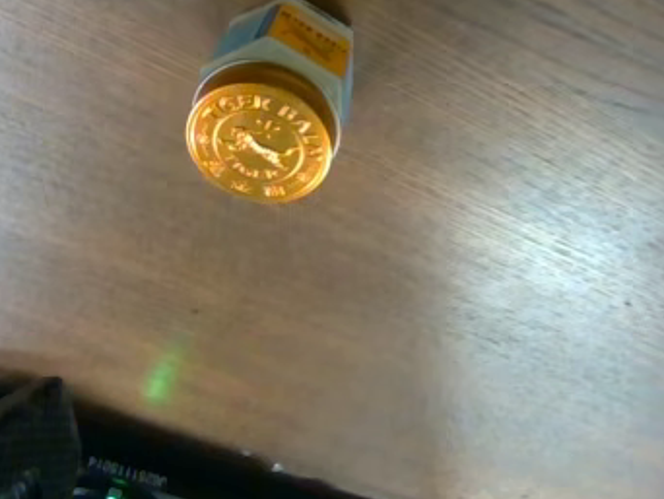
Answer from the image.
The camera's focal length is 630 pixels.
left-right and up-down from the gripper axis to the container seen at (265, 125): left 3 cm, up 2 cm
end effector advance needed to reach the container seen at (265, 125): 8 cm
